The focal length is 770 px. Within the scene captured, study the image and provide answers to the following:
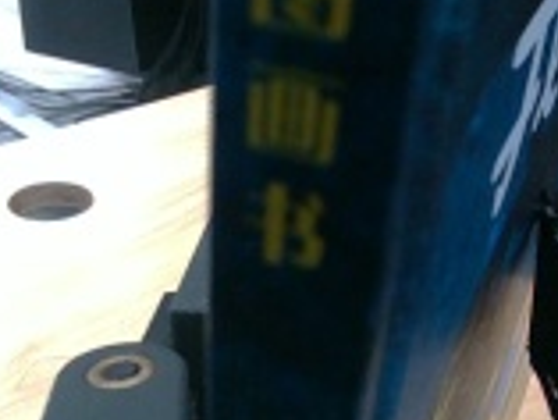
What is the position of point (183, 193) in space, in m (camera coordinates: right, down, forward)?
(-0.060, -0.009, 0.509)

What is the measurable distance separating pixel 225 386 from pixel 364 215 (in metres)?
0.02

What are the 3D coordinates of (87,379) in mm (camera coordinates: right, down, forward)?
(-18, 16, 75)

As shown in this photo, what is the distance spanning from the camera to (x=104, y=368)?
0.08 meters

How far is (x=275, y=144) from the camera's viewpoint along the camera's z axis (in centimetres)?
4.8

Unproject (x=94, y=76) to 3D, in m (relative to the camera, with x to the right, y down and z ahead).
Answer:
(-0.521, -0.379, 2.328)

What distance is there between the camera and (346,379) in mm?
53

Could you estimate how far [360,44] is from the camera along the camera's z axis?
44 mm

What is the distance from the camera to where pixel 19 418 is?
1.087 ft

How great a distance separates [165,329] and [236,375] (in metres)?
0.03

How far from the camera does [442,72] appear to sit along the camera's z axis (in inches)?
1.76

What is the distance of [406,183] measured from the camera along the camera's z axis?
0.154 feet

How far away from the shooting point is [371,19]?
4.3 centimetres

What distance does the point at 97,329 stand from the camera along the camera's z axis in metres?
0.39

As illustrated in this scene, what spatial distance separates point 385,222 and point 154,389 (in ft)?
0.11

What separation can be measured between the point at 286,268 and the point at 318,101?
12mm
